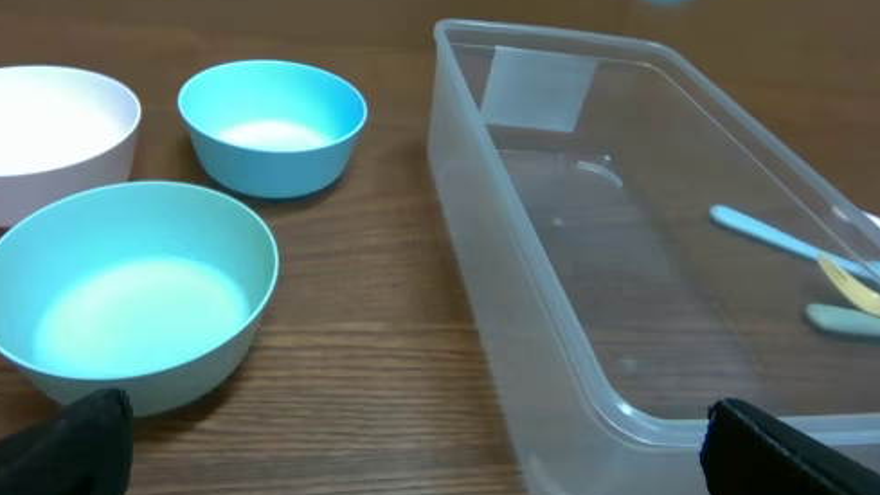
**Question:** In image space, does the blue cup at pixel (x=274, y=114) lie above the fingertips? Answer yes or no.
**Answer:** Yes.

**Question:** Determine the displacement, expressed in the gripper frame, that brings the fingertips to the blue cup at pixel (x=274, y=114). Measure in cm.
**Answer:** 11.2 cm to the left; 5.4 cm down; 35.4 cm forward.

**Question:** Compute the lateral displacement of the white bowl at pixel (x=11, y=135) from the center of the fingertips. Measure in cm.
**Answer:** 25.3 cm to the left.

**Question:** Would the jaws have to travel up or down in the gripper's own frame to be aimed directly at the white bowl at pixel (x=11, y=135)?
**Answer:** Down.

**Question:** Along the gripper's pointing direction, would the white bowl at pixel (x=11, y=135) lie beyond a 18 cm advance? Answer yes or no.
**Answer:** Yes.

